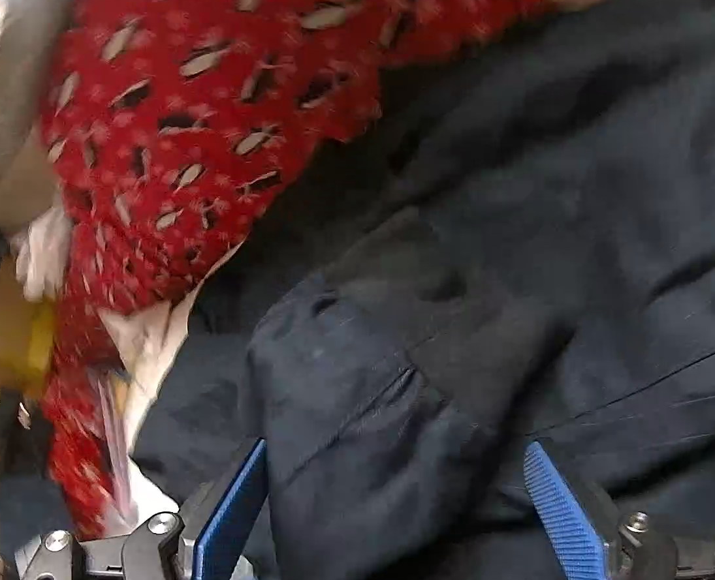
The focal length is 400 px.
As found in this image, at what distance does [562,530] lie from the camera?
0.240ft

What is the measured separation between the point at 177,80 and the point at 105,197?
0.17m

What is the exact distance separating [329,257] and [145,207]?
27.3 centimetres

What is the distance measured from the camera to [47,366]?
2.436 ft

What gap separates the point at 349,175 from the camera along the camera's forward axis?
0.25 m

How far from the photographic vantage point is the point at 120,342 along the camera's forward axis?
597 mm

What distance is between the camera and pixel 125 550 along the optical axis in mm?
58

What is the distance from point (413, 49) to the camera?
0.865 feet

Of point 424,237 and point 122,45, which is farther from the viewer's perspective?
point 122,45

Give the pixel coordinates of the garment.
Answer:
(614, 279)

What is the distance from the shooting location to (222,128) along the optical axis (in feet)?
1.04

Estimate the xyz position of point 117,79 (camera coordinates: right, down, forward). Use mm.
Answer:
(-197, -176, 254)

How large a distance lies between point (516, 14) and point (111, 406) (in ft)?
2.85

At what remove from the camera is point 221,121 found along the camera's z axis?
1.014 feet

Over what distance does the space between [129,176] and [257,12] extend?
208mm

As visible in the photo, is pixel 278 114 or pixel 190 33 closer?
pixel 190 33

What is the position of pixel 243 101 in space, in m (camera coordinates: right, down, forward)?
(-0.094, -0.155, 0.296)

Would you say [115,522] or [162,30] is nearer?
[162,30]
